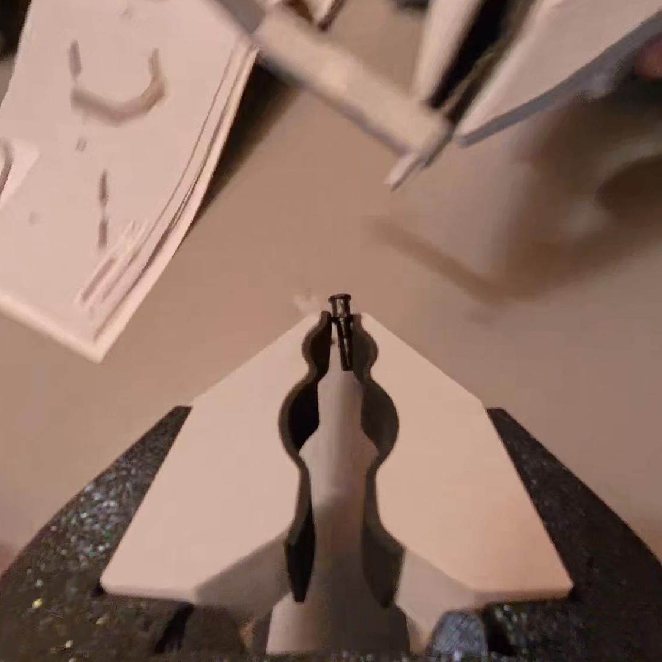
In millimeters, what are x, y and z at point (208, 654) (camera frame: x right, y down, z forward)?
(-14, 37, 51)

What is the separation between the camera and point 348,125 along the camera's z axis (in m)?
0.216

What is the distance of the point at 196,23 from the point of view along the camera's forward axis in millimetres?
214

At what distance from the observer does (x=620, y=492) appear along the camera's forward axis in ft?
0.454

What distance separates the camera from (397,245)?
18.7 centimetres

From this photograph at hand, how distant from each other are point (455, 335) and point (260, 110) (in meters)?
0.141

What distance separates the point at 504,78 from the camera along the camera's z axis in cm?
9.9

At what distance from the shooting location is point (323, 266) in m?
0.190

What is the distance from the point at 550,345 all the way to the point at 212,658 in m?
0.145

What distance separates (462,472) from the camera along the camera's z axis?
0.080m

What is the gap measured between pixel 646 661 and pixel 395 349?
0.074 meters

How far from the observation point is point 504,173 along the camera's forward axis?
192 mm

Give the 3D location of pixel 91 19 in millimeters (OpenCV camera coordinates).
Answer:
(-110, -141, 234)

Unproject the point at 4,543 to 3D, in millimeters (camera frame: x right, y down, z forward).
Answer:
(-116, 77, 166)

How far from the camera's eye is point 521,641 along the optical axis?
5.5cm
